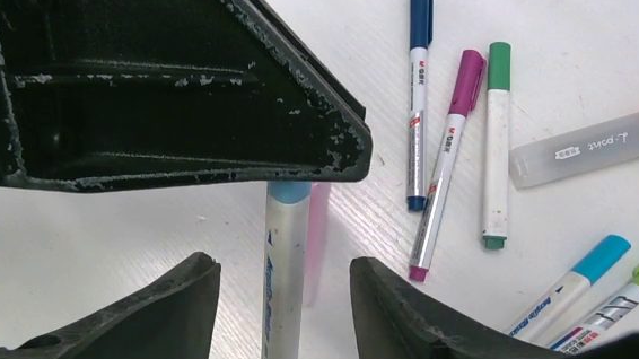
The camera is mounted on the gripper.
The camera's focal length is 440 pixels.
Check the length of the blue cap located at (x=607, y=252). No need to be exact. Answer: 1 inch
